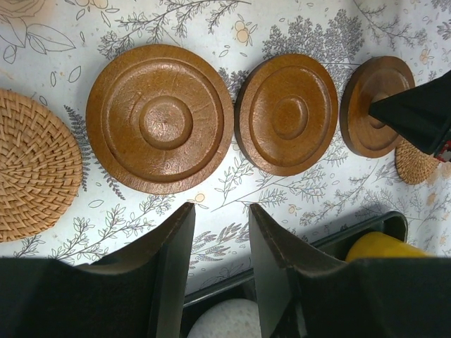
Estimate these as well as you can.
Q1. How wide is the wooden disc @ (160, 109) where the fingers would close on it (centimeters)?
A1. ~10.6 centimeters

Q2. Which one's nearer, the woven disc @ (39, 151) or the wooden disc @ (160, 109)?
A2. the woven disc

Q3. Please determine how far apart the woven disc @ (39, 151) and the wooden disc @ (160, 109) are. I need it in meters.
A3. ~0.083 meters

